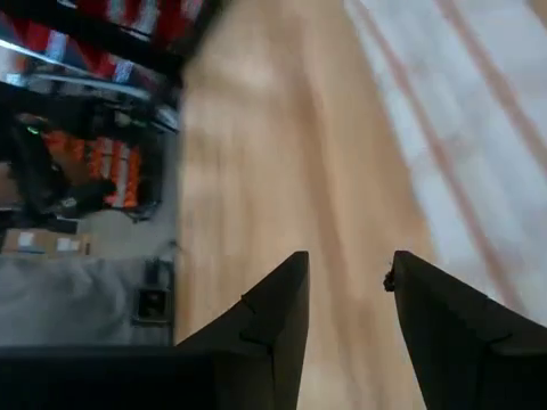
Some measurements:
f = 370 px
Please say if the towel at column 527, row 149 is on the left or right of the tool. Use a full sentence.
In the photo, the towel at column 527, row 149 is found to the right of the gripper.
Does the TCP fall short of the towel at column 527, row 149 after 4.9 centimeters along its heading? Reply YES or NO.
YES
